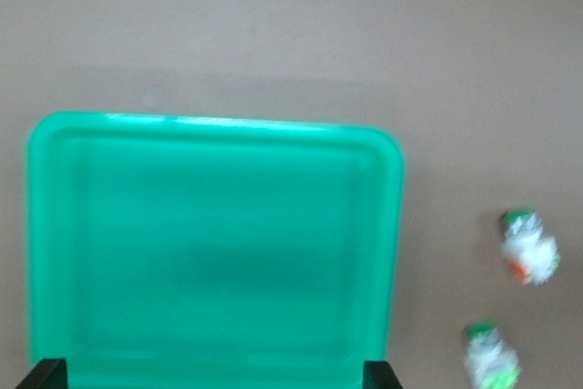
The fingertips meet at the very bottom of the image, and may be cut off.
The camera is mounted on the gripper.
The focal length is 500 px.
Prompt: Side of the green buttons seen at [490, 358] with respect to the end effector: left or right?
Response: Right, no doubt.

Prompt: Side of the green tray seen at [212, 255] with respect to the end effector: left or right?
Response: Left, no doubt.

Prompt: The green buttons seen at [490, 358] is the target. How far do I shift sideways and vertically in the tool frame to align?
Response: Go 252 mm to the right and 142 mm down.

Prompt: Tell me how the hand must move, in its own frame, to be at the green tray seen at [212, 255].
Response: Measured from the fingertips in the gripper frame, the green tray seen at [212, 255] lies 25 mm to the left, 36 mm down and 320 mm forward.

